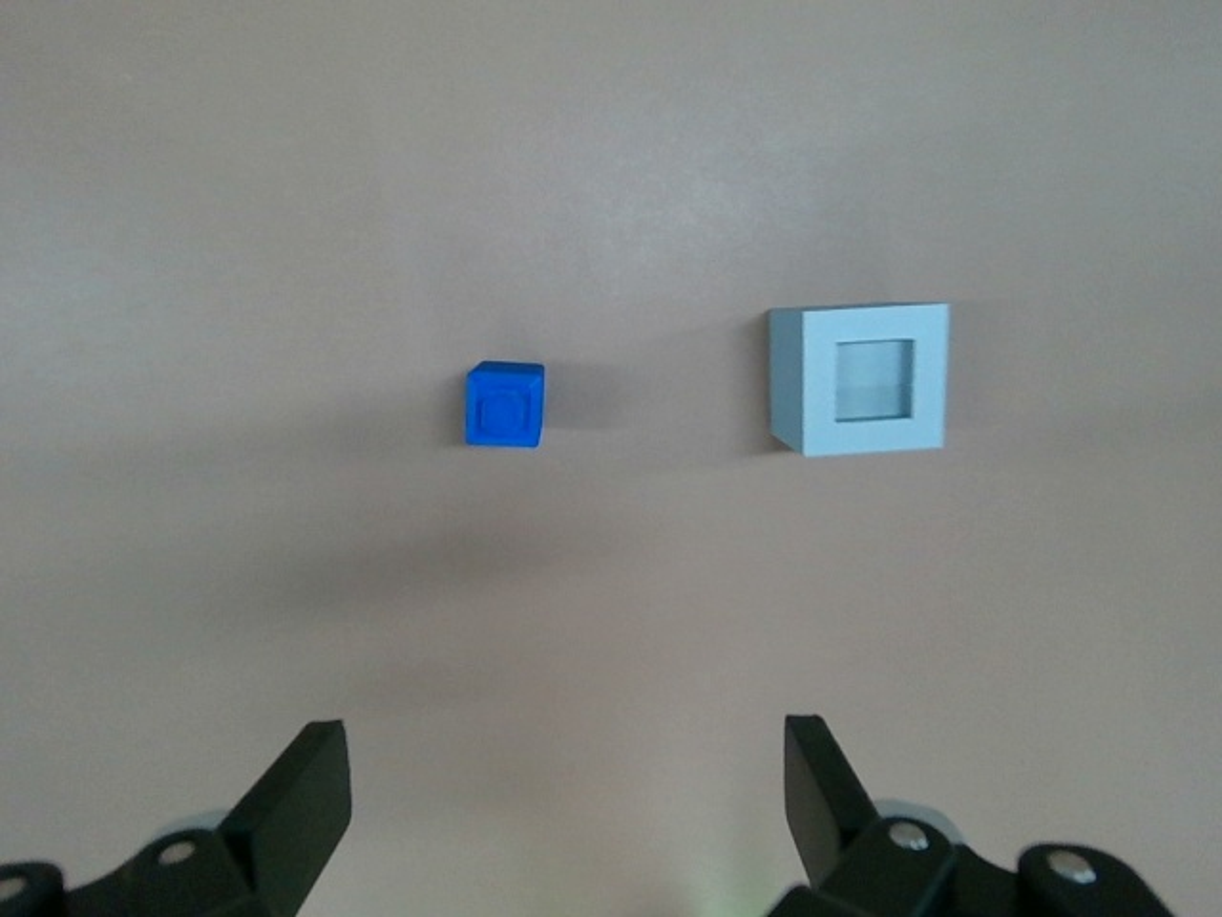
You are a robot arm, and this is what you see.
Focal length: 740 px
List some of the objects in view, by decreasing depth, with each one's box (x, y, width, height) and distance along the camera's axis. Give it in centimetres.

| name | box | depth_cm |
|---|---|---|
| light blue square block | [769, 304, 180, 153] | 46.3 |
| blue cube | [466, 361, 78, 86] | 45.2 |

